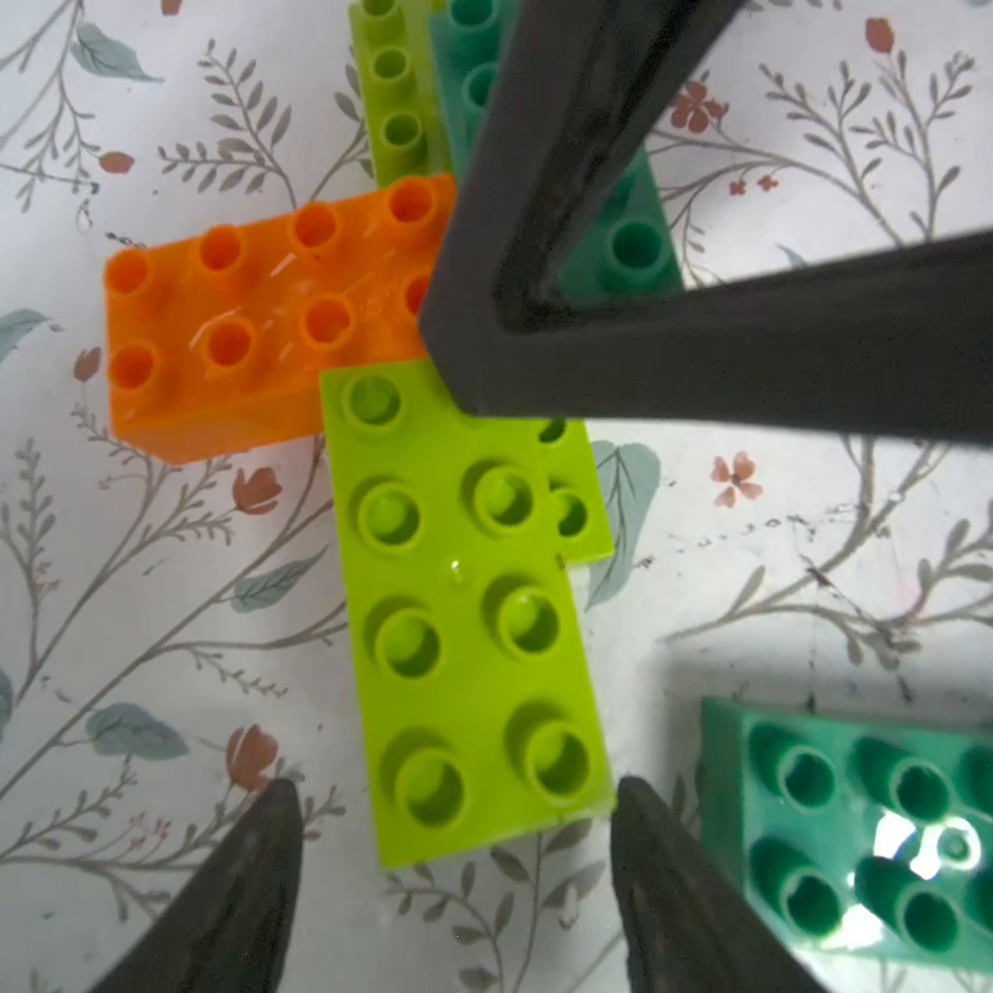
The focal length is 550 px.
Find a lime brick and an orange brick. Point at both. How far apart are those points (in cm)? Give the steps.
Lime brick: at (464, 618), depth ≈ 7.8 cm
Orange brick: at (258, 318), depth ≈ 9.5 cm
Difference in the image plane ≈ 5.7 cm
Depth difference = 9.5 - 7.8 = 1.7 cm
Distance = √(difference in the image plane² + depth difference²) = √(5.7² + 1.7²) = 5.9 cm
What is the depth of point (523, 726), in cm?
7.5
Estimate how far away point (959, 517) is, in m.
0.110
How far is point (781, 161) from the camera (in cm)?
12.9
